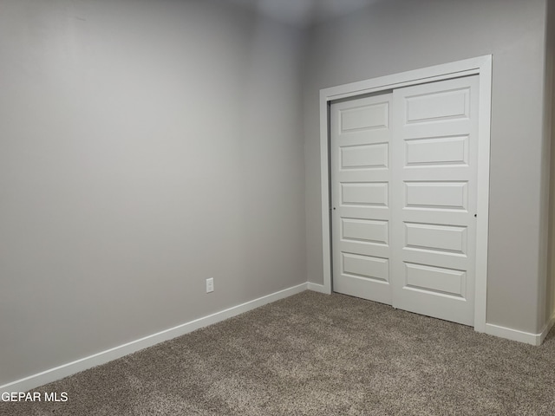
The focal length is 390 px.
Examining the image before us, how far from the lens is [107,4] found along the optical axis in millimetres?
2473

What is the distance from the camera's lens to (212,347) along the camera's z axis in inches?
108

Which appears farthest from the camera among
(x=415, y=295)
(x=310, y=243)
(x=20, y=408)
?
(x=310, y=243)

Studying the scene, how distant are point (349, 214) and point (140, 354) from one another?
216 centimetres

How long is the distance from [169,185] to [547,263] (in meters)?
2.80

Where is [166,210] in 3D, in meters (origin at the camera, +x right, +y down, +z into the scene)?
(-0.82, 0.02, 2.86)

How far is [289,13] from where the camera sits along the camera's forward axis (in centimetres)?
340

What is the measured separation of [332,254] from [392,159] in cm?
114

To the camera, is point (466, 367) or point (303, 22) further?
point (303, 22)

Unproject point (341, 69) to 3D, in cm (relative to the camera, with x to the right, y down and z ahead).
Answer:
(58, -126, 354)

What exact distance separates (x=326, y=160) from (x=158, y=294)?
1.94m

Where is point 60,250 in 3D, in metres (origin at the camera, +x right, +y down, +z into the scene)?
(-1.32, 0.25, 2.35)

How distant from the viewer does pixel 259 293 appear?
11.7 ft

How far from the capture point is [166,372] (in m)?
2.41

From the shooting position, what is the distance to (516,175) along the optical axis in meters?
2.63

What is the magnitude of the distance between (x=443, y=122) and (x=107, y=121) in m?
2.42

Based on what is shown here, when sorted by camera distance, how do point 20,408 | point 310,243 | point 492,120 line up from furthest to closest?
point 310,243 > point 492,120 > point 20,408

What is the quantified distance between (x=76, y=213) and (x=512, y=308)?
300cm

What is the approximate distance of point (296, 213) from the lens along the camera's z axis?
3.88 m

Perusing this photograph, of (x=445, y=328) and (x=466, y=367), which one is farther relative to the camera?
(x=445, y=328)

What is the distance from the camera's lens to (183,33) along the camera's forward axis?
288 cm

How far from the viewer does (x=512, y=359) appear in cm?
246

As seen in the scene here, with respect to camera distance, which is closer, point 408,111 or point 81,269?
point 81,269
